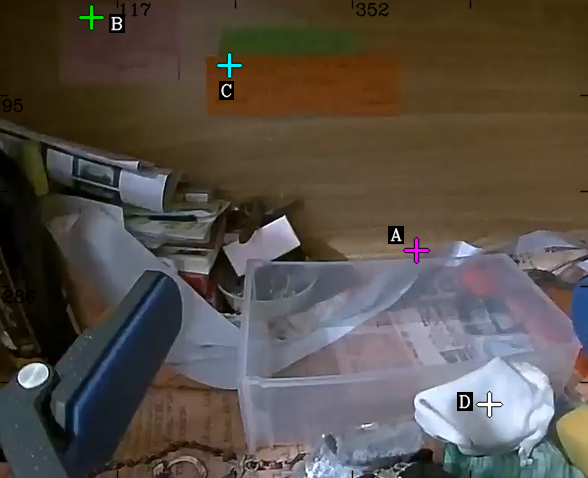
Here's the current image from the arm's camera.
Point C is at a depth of 45.7 centimeters.
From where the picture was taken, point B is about 42.9 centimeters away.
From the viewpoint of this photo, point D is 24.2 centimeters away.
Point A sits 54.8 centimeters from the camera.
